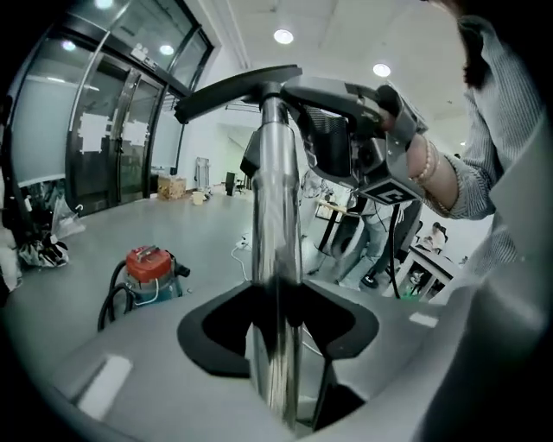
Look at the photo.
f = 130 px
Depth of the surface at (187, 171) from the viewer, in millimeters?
3122 millimeters.
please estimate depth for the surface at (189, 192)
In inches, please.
133.8 inches.
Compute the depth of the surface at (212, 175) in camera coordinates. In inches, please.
178.4 inches.
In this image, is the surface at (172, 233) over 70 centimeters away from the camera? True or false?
True.
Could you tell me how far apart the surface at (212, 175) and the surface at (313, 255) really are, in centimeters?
452.7 centimeters.
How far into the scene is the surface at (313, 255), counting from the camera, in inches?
72.6 inches.
